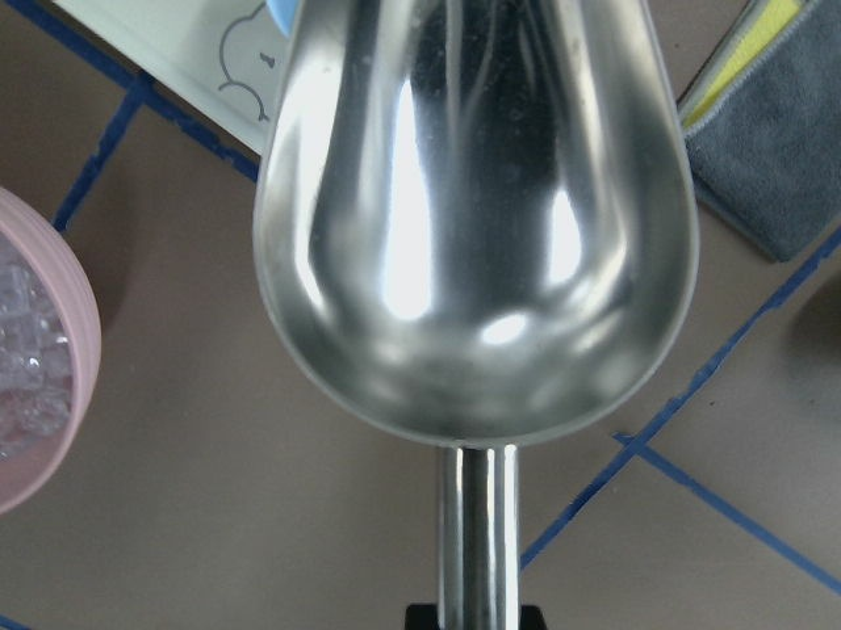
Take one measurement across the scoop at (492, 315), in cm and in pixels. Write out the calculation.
Actual span ~ 10.0 cm
Opposite edges: (271, 315), (683, 315)
Apparent span = 683 - 271 = 412 px
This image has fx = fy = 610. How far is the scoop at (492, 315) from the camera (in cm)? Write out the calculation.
Distance from the camera = focal length * actual span / apparent span = 610 * 10.0 / 412 = 14.8 cm
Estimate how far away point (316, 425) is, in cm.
41.7
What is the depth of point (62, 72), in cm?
33.8
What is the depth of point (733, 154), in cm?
36.0
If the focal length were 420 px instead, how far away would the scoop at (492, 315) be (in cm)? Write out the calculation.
Distance from the camera = focal length * actual span / apparent span = 420 * 10.0 / 412 = 10.2 cm
